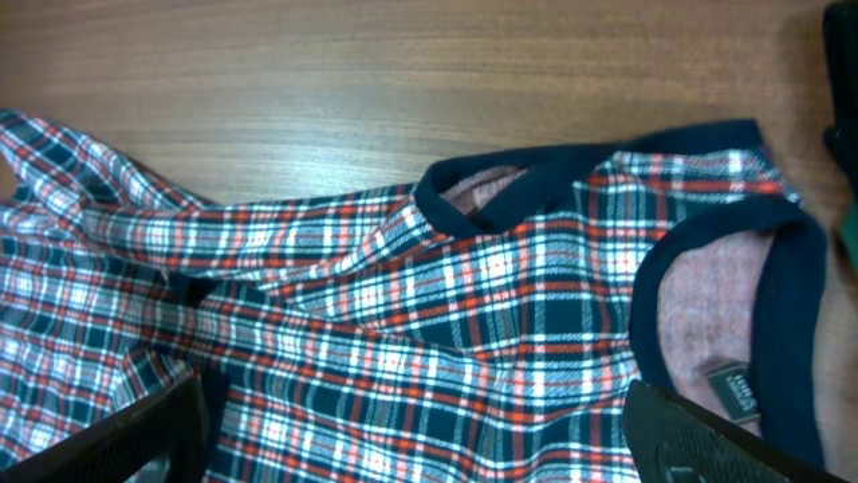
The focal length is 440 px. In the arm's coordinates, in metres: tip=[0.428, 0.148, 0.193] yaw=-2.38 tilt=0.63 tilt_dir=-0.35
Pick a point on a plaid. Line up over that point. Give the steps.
Plaid: at (418, 348)
Going straight down, the gripper lands at: (517, 335)
Error right in the image ≈ -0.070 m
Error up in the image ≈ -0.013 m
Image right, in the arm's axes = (cos(yaw), sin(yaw)) = (cos(-2.38), sin(-2.38)) = (-0.724, -0.690)
Image up, in the arm's axes = (-sin(yaw), cos(yaw)) = (0.690, -0.724)
Move = error right · image right + error up · image up = -0.070 · (-0.724, -0.690) + (-0.013) · (0.690, -0.724) = (0.042, 0.058) m
Goal = tip + move = (0.428, 0.148) + (0.042, 0.058) = (0.470, 0.206) m
Distance to move = √(0.042² + 0.058²) = 0.072 m
Already lined up (within 0.02 m)? 0.072 ≥ 0.02, so no
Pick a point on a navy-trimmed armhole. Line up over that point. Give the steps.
Navy-trimmed armhole: at (791, 286)
Going straight down, the gripper lands at: (517, 335)
Error right in the image ≈ 0.144 m
Error up in the image ≈ 0.028 m
Image right, in the arm's axes = (cos(yaw), sin(yaw)) = (cos(-2.38), sin(-2.38)) = (-0.724, -0.690)
Image up, in the arm's axes = (-sin(yaw), cos(yaw)) = (0.690, -0.724)
Move = error right · image right + error up · image up = 0.144 · (-0.724, -0.690) + 0.028 · (0.690, -0.724) = (-0.085, -0.120) m
Goal = tip + move = (0.428, 0.148) + (-0.085, -0.120) = (0.343, 0.028) m
Distance to move = √((-0.085)² + (-0.120)²) = 0.147 m
Already lined up (within 0.02 m)? 0.147 ≥ 0.02, so no
